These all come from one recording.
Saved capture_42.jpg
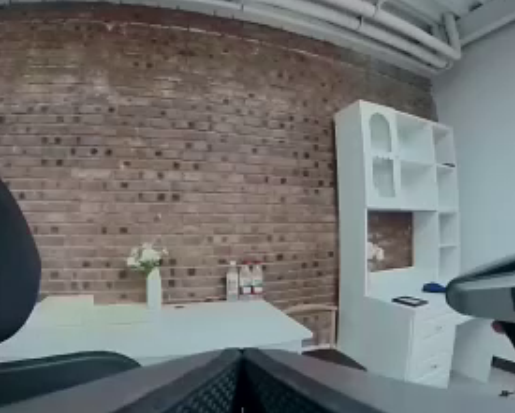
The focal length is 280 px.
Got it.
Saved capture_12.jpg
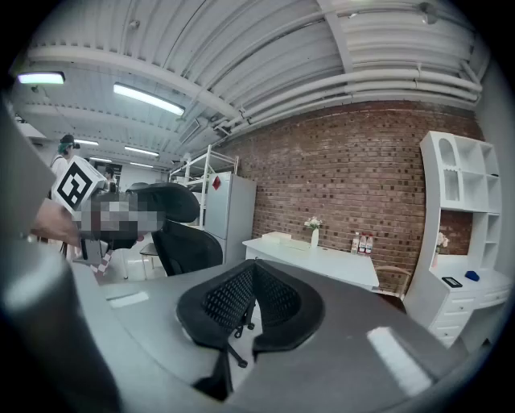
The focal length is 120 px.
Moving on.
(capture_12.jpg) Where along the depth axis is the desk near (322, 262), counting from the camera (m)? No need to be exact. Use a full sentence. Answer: Relative to the camera, the desk near (322, 262) sits at a depth of 0.9 m.
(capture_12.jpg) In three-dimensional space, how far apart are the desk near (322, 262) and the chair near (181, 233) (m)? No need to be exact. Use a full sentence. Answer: Measured point to point, the desk near (322, 262) and the chair near (181, 233) are 1.0 m apart.
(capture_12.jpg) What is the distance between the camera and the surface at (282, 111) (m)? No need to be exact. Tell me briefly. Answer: The scene depth at the surface at (282, 111) is 1.5 m.
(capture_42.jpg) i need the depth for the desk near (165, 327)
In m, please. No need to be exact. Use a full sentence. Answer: From where the picture was taken, the desk near (165, 327) is about 1.1 m away.
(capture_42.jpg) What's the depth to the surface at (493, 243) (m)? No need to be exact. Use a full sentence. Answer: The camera is separated from the surface at (493, 243) by 1.8 m.
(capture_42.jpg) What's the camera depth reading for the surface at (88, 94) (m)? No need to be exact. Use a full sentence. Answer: The surface at (88, 94) appears at a camera distance of 1.4 m.
